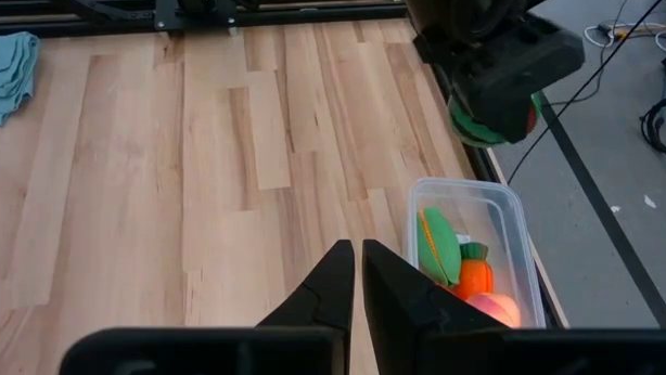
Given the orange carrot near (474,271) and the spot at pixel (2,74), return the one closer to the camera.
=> orange carrot near (474,271)
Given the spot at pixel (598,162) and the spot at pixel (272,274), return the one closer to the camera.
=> spot at pixel (272,274)
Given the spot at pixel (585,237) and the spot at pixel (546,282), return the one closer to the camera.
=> spot at pixel (546,282)
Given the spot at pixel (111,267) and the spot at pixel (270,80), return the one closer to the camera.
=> spot at pixel (111,267)
